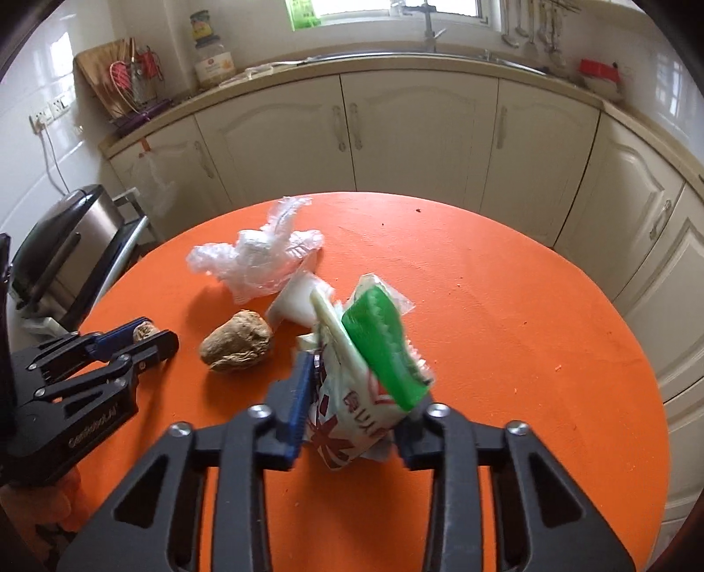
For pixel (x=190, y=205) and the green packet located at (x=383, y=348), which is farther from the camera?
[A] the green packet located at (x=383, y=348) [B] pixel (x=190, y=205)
[B] pixel (x=190, y=205)

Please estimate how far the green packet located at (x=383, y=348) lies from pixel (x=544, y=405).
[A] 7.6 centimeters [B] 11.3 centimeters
[B] 11.3 centimeters

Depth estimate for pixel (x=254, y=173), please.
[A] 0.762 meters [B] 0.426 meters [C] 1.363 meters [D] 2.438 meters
[A] 0.762 meters

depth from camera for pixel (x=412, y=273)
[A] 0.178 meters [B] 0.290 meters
[A] 0.178 meters

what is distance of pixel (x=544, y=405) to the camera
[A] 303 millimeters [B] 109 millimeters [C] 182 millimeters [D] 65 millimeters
[B] 109 millimeters

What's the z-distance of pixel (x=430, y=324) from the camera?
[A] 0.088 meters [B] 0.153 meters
[B] 0.153 meters

